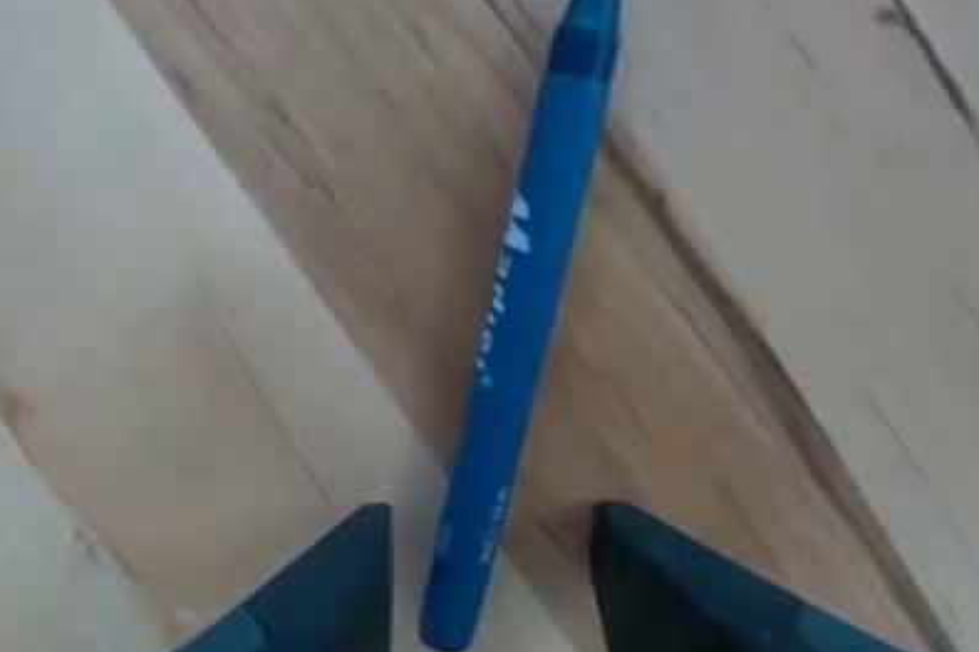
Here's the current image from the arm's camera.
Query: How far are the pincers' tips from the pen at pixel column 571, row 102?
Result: 56 millimetres
